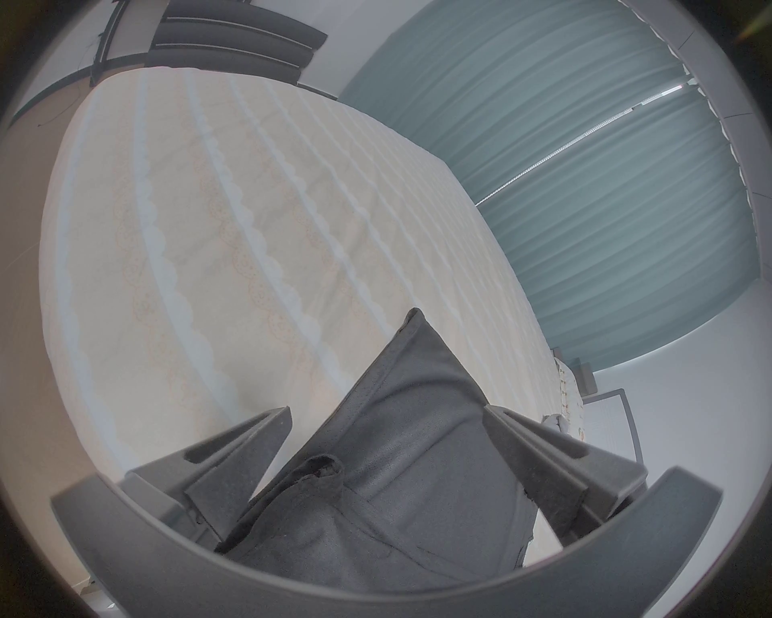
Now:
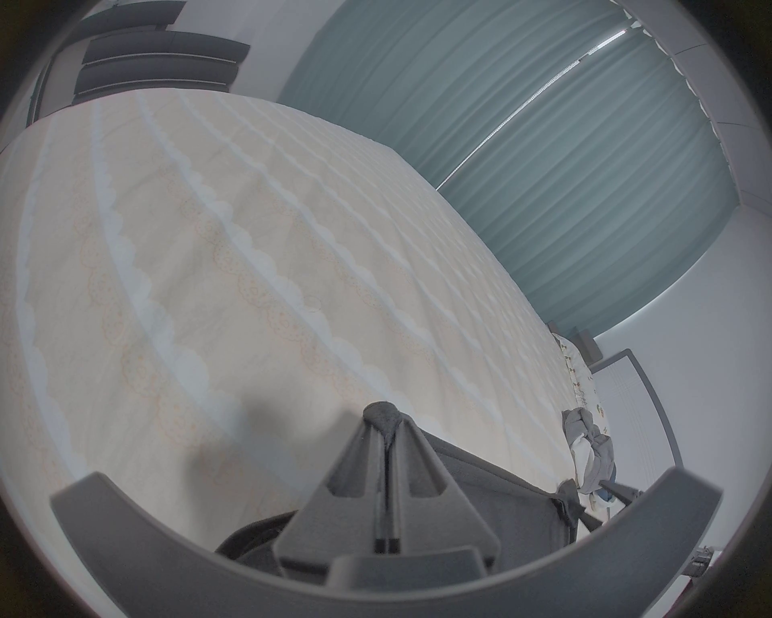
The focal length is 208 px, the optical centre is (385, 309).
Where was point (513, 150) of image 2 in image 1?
[553, 183]
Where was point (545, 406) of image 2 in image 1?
[528, 398]
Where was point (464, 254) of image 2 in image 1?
[489, 268]
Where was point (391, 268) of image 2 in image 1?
[442, 268]
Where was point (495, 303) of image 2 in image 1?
[504, 311]
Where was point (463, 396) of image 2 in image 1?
[471, 353]
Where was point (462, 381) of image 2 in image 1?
[471, 345]
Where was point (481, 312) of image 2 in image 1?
[492, 313]
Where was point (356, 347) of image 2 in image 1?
[424, 304]
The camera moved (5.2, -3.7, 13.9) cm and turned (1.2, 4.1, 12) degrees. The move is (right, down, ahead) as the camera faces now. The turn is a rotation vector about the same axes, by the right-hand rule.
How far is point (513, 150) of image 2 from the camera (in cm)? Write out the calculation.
In image 1: (553, 183)
Lens distortion: too large to triangulate
Depth ≈ 97.3 cm
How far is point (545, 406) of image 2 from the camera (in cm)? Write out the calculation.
In image 1: (528, 398)
Lens distortion: too large to triangulate
Depth ≈ 34.9 cm
